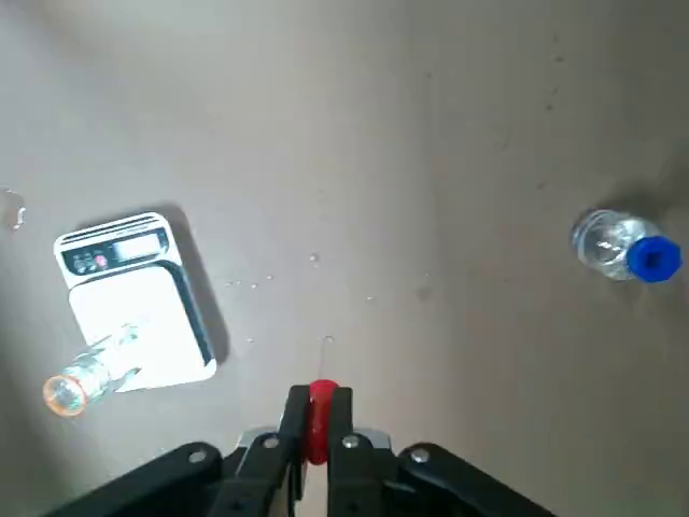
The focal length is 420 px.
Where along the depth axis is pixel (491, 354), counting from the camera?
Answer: 0.467 meters
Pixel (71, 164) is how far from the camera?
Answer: 0.469 meters
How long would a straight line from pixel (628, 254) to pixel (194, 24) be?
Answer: 0.451 meters
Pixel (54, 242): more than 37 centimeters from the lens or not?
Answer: yes
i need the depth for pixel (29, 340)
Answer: 0.538 meters
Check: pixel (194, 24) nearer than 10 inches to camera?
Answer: no
